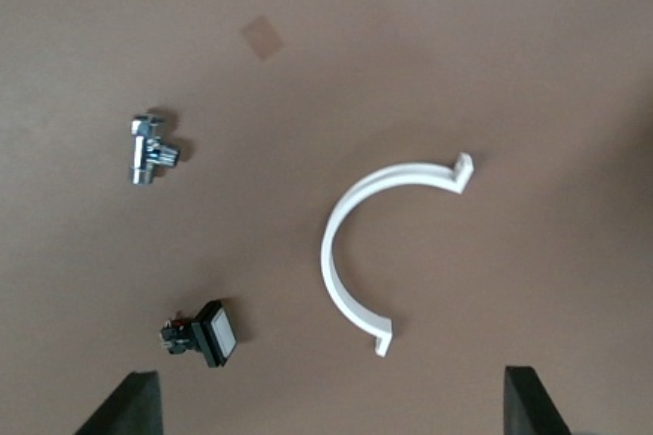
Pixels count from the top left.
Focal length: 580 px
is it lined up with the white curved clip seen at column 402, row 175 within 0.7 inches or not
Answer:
No.
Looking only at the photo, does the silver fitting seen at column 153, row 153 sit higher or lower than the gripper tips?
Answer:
The silver fitting seen at column 153, row 153 is higher in the photo.
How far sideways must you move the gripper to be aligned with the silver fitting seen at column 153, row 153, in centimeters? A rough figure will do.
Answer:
17 centimeters left to line up with the silver fitting seen at column 153, row 153.
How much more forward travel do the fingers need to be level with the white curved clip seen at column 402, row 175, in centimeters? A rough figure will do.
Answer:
The white curved clip seen at column 402, row 175 is 32 centimeters ahead.
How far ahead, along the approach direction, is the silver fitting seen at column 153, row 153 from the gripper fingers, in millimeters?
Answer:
311 millimeters from the fingertips.
